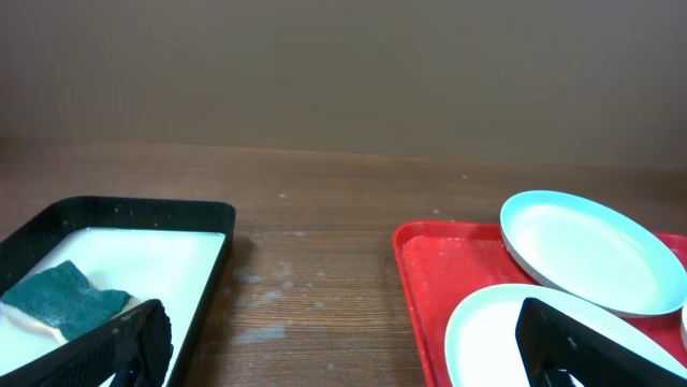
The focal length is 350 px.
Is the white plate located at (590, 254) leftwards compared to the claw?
No
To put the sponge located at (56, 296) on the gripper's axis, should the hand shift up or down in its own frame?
down
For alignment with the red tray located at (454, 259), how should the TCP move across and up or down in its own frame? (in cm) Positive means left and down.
(-12.1, 16.1)
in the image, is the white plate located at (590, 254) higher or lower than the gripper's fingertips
Higher
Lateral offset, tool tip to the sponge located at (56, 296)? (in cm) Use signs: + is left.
23.7
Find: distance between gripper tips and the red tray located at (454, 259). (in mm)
316
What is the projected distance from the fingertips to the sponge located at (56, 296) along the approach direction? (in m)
0.147
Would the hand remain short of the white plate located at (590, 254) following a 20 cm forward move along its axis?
Yes
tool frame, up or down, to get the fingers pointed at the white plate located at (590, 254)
down
